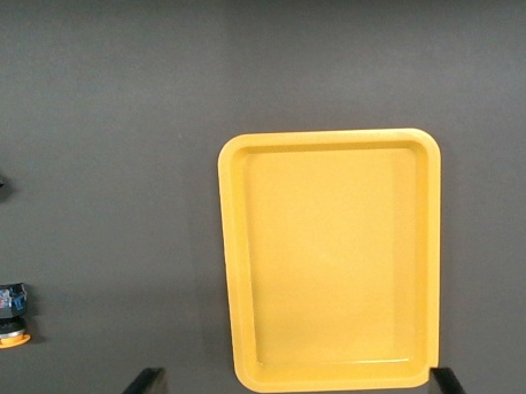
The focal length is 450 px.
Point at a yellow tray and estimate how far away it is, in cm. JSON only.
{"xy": [330, 261], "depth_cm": 57.4}
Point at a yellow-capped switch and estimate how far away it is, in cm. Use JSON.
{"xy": [6, 315], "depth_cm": 57.1}
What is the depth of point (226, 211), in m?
0.534
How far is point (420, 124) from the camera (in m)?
0.543
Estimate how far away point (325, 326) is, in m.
0.590
